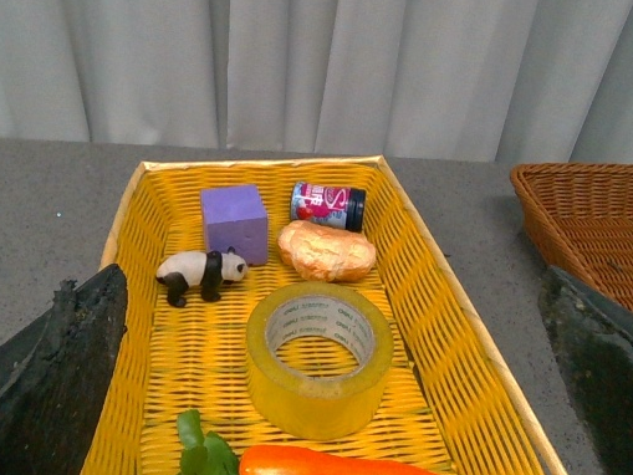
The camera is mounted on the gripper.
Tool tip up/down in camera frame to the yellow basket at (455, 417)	down
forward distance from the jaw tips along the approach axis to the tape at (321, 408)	5.3 inches
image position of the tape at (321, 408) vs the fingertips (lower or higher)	lower
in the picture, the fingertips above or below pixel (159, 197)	below
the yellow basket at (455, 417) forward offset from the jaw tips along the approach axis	5.8 inches
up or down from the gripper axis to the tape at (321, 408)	down
